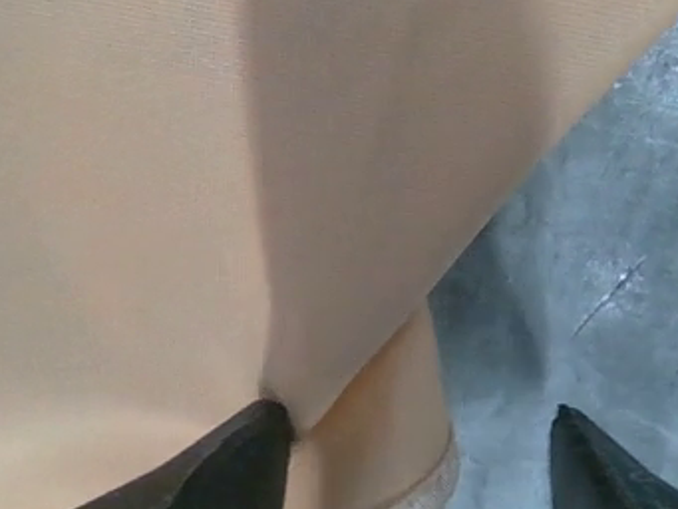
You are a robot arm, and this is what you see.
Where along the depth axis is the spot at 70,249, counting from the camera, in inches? 6in
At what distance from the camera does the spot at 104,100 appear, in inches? 5in
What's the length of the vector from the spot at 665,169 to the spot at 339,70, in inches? 2in
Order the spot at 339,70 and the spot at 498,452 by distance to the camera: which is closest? the spot at 339,70
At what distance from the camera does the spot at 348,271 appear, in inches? 6in
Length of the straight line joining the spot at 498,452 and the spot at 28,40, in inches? 4in
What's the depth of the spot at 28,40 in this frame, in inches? 5in
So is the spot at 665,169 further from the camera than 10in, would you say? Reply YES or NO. NO
